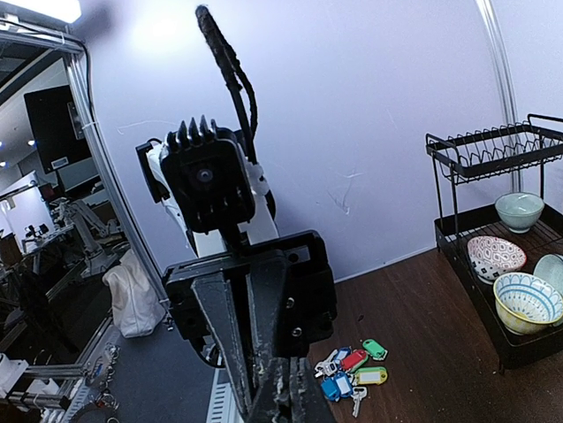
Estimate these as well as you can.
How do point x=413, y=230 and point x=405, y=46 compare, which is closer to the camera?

Point x=405, y=46

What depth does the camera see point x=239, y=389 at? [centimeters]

10.3 cm

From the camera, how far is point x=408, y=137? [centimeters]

63.8 cm

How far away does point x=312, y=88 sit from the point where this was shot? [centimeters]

60.1 cm

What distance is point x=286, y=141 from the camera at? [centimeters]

63.7 cm

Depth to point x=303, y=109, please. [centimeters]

61.5 cm

